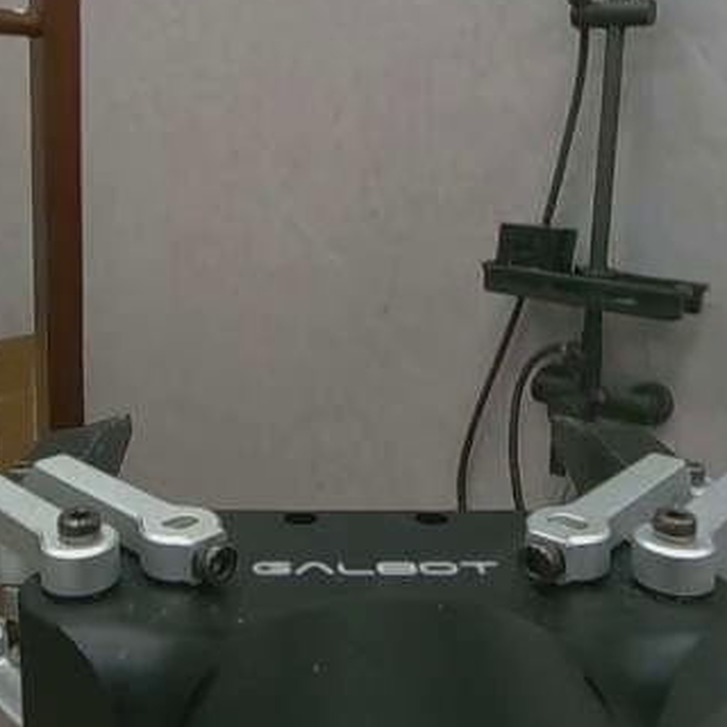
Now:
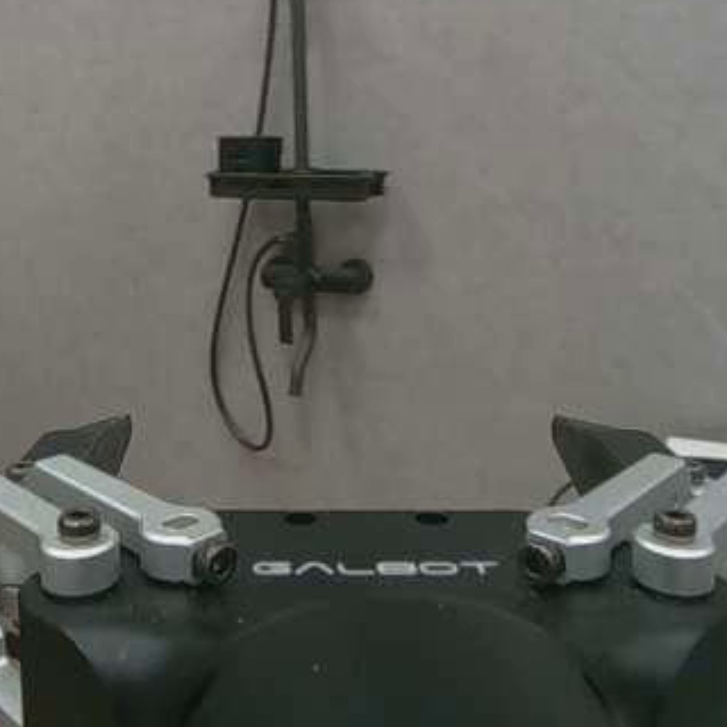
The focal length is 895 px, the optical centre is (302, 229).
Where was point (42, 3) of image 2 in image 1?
[316, 55]
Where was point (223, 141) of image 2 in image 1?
[505, 229]
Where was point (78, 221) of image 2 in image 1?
[329, 290]
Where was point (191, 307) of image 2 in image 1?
[444, 405]
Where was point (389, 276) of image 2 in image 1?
[696, 407]
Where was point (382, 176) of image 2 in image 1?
[701, 290]
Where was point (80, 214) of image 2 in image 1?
[332, 283]
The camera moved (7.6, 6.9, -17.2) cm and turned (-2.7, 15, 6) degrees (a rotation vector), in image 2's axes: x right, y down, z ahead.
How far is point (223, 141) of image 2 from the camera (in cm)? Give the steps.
In image 1: (505, 229)
Lens distortion: small
With the camera's turn undone = (505, 229) rotated by (2.7, -15, -6) degrees = (265, 179)
Shift in x = 265 - 223 = 42 px
Pixels from centre = 265 - 302 = -37 px
Depth = (focal length × move right - pixels from centre × move ahead) / shift = (895 × 7.6 - (-37) × (-17.2)) / 42 = (6802 - 636.4) / 42 = 6165.6 / 42 = 146.8 cm
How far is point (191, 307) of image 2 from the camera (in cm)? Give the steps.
In image 1: (444, 405)
Lens distortion: small
With the camera's turn undone = (444, 405) rotated by (2.7, -15, -6) degrees = (224, 357)
Shift in y = 357 - 307 = 50 px
Pixels from centre = 357 - 229 = 128 px
Depth = (focal length × move down - pixels from centre × move ahead) / shift = (895 × 6.9 - 128 × (-17.2)) / 50 = (6175.5 - (-2201.6)) / 50 = 8377.1 / 50 = 167.5 cm
